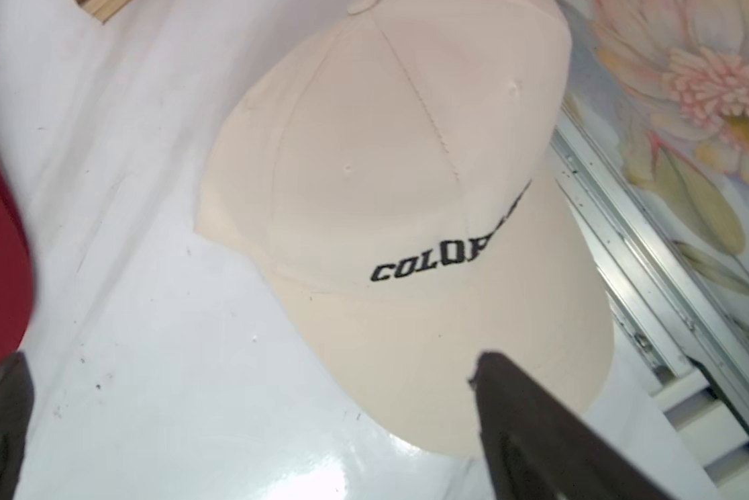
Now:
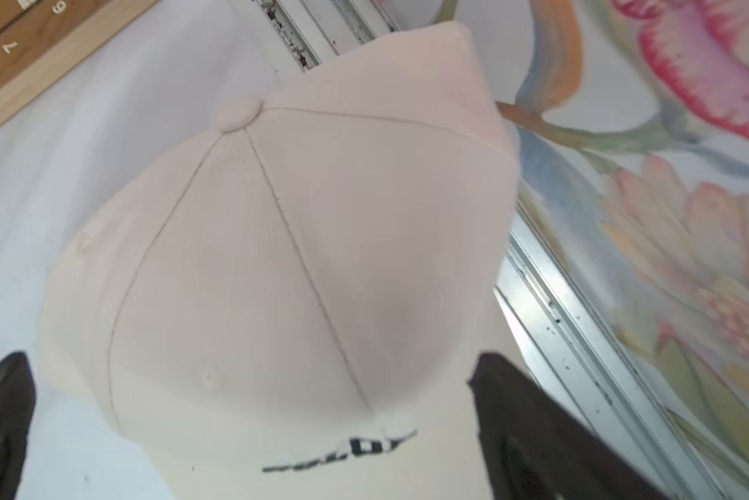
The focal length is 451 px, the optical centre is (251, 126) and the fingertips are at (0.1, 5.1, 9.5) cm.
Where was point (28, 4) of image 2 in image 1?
out of view
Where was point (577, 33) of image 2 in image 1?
out of view
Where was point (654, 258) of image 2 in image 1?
[631, 63]
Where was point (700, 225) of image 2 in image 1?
[649, 7]
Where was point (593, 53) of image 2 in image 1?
out of view
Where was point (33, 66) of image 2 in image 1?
out of view
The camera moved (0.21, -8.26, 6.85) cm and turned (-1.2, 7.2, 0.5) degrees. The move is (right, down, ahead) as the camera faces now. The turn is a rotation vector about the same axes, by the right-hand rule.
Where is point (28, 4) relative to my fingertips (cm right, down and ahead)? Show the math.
Same point in image 1: out of view, so can't triangulate
Depth by eye ≈ 19.0 cm
Right of the camera ≈ -9.4 cm
Down from the camera ≈ -4.8 cm
Offset = (right, down, depth) - fingertips = (-9.4, -4.8, 19.0) - (0.1, 5.1, 9.5) = (-9.5, -9.9, 9.5) cm
Is that point where the fingertips would close? no
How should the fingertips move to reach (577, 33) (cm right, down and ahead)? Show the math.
Same point in image 1: out of view, so can't triangulate
Depth by eye ≈ 14.4 cm
Right of the camera ≈ 10.5 cm
Down from the camera ≈ -2.8 cm
Offset = (right, down, depth) - fingertips = (10.5, -2.8, 14.4) - (0.1, 5.1, 9.5) = (10.4, -7.9, 4.9) cm
Is that point where the fingertips would close? no
